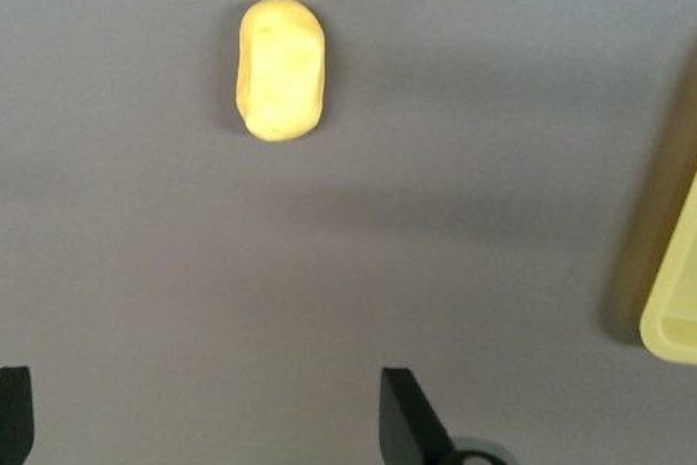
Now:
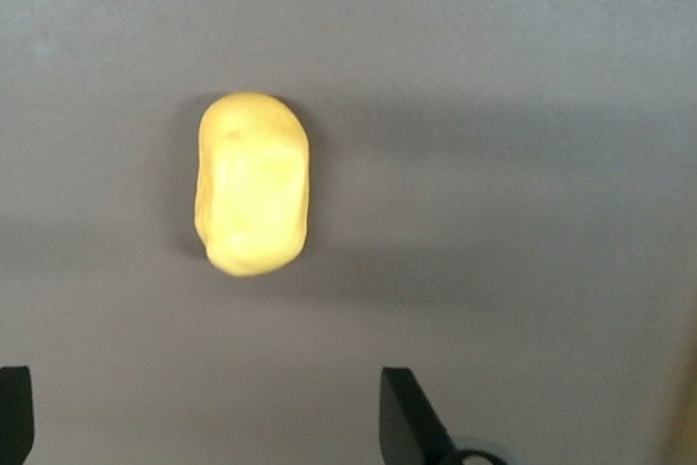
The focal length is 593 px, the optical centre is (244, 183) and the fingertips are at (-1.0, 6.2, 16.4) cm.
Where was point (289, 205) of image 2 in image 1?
[308, 84]
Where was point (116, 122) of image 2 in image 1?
[175, 24]
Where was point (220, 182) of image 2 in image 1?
[256, 66]
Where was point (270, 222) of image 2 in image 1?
[294, 97]
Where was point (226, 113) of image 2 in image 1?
[261, 13]
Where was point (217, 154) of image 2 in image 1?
[254, 44]
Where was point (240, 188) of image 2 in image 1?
[272, 69]
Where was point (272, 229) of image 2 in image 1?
[295, 103]
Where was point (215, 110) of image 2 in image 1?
[253, 11]
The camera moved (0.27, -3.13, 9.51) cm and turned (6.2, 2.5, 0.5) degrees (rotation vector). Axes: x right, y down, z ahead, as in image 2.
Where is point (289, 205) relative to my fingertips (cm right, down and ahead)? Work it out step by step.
Match in image 1: (308, 84)
Lens distortion: small
Without the rotation = (308, 84) rotated by (-6.2, -2.5, -0.5) degrees = (281, 149)
Shift in y = 149 - 205 = -56 px
Pixels from centre = 149 - 183 = -34 px
Depth = (focal length * move down - pixels from centre * move ahead) / shift = (593 * (-3.13) - (-34) * 9.51) / (-56) = (-1856.09 - (-323.34)) / (-56) = -1532.75 / (-56) = 27.4 cm
Right of the camera = (x - centre x) * depth / focal length = (289 - 244) * 27.4 / 593 = 2.1 cm
Down from the camera = (y - centre y) * depth / focal length = (205 - 183) * 27.4 / 593 = 1.0 cm
Offset = (right, down, depth) - fingertips = (2.1, 1.0, 27.4) - (-1.0, 6.2, 16.4) = (3.1, -5.2, 11.0) cm
Would the fingertips close on that exact spot? no
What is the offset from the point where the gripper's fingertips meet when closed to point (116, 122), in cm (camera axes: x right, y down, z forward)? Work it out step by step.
Match in image 1: (175, 24)
Lens distortion: small
Without the rotation = (175, 24) rotated by (-6.2, -2.5, -0.5) degrees = (149, 91)
Shift in x = 149 - 116 = 33 px
Pixels from centre = 149 - 244 = -95 px
Depth = (focal length * move right - pixels from centre * move ahead) / shift = (593 * 0.27 - (-95) * 9.51) / 33 = (160.11 - (-903.45)) / 33 = 1063.56 / 33 = 32.2 cm
Right of the camera = (x - centre x) * depth / focal length = (116 - 244) * 32.2 / 593 = -7.0 cm
Down from the camera = (y - centre y) * depth / focal length = (122 - 183) * 32.2 / 593 = -3.3 cm
Offset = (right, down, depth) - fingertips = (-7.0, -3.3, 32.2) - (-1.0, 6.2, 16.4) = (-6.0, -9.5, 15.8) cm
Would the fingertips close on that exact spot? no
